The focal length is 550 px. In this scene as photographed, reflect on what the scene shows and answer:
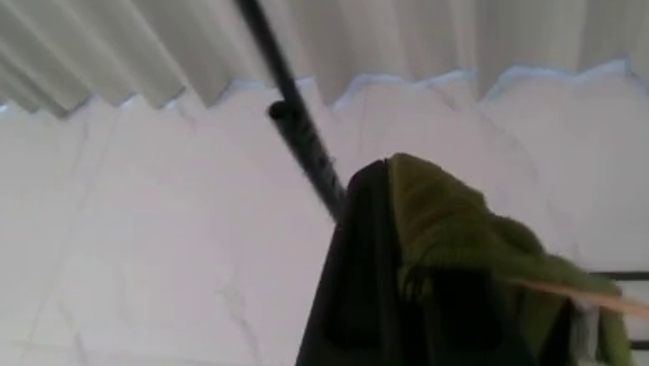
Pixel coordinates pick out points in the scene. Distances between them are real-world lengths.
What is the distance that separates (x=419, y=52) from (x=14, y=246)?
1.260 m

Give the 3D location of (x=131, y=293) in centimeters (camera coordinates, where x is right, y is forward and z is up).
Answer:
(-49.2, 139.3, -28.4)

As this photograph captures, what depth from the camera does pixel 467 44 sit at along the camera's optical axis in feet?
4.277

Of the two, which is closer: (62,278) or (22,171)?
(62,278)

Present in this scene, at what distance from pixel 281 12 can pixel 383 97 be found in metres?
0.377

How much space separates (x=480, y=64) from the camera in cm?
131.9

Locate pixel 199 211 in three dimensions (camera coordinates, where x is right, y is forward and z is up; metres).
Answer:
(-0.332, 1.466, -0.077)

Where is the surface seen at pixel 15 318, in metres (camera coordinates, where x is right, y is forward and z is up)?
(-0.814, 1.438, -0.359)

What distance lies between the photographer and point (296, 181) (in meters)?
1.431

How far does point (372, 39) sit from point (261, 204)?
1.711 feet

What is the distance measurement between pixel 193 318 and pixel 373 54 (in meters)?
0.828

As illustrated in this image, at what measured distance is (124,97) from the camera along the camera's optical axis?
1729 millimetres

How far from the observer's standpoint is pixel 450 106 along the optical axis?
142.4cm

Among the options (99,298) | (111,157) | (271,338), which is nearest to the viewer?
(271,338)

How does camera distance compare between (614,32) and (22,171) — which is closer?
(614,32)

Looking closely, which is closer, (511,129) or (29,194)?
(511,129)

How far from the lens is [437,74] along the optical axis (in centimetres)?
147.0

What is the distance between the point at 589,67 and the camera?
1.345 meters

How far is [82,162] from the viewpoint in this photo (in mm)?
1660

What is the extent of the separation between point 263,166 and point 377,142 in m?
0.317

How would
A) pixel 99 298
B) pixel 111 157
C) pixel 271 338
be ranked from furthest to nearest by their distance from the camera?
pixel 111 157 > pixel 99 298 > pixel 271 338

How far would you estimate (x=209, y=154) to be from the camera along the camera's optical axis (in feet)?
5.099

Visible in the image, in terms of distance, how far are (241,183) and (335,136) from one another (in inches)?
11.19
